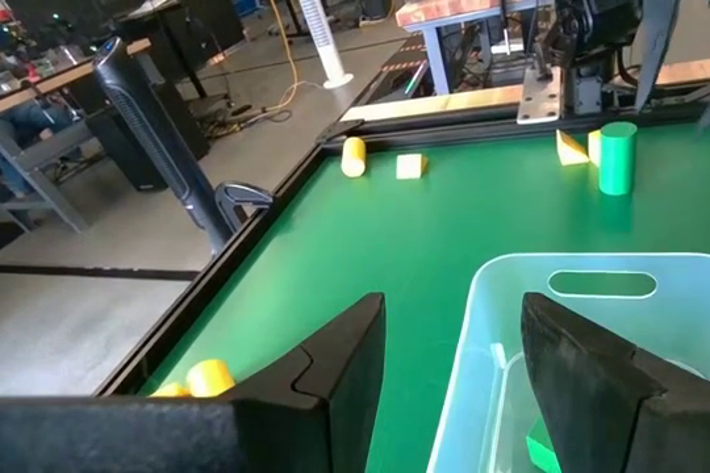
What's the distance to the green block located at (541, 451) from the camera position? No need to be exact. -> From where the picture was taken, the green block located at (541, 451) is about 21 cm away.
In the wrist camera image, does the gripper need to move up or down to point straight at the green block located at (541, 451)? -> In my own camera frame, to point at the green block located at (541, 451) I have to go down.
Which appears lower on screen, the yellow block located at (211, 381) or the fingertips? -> In the image, the yellow block located at (211, 381) appears lower than the fingertips.
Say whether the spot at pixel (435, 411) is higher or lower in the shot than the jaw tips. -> The spot at pixel (435, 411) is lower in the shot.
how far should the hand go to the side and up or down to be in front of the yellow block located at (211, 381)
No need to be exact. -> For the TCP to aim directly at the yellow block located at (211, 381), the required in-plane correction is 16 cm left and 14 cm down.
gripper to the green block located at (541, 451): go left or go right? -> To reach the green block located at (541, 451), the hand has to go right.
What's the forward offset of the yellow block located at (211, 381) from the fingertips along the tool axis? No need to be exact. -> The yellow block located at (211, 381) lies ahead of the gripper tips, along the gripper axis, by 15 cm.
